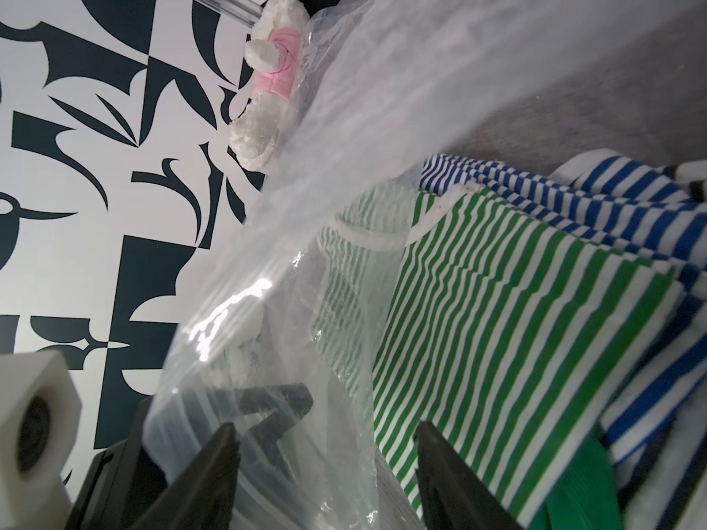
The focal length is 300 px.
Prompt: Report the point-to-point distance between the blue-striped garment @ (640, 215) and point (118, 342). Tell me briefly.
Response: Roughly 0.797m in a straight line.

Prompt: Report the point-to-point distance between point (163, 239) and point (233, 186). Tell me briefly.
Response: Roughly 0.184m in a straight line.

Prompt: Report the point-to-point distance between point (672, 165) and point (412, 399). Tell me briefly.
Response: Roughly 0.181m in a straight line.

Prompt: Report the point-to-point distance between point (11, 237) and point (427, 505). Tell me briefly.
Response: Roughly 0.769m in a straight line.

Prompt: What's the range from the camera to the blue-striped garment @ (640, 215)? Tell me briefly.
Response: Close to 0.127m.

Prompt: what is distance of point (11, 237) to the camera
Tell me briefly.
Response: Depth: 0.504m.

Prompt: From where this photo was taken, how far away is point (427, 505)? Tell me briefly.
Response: 0.088m.

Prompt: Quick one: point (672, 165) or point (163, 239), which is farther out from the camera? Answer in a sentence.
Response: The farther one is point (163, 239).

